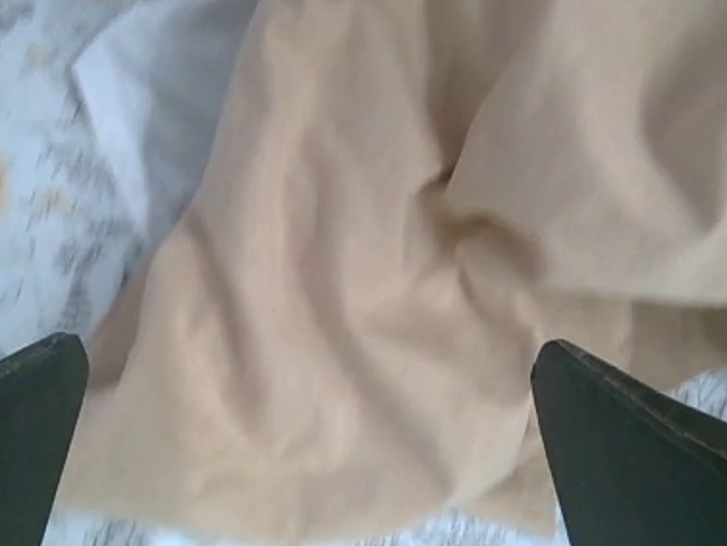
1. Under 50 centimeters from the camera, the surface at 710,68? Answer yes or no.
Yes
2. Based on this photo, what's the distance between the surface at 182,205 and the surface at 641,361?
22.5 centimeters
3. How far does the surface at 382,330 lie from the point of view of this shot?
29.9 centimeters
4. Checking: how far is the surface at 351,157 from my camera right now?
29.3 centimeters
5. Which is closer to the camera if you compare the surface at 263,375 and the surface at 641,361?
The surface at 263,375
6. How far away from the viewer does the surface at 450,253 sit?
32.2 centimeters
